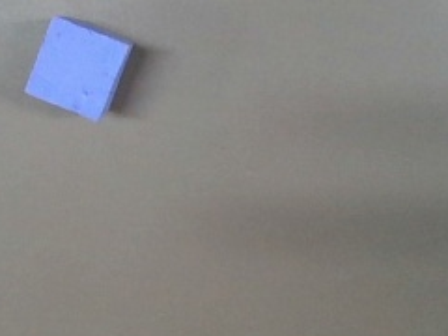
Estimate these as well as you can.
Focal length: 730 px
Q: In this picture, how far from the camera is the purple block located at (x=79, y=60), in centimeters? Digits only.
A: 52
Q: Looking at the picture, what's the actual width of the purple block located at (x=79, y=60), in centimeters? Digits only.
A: 6
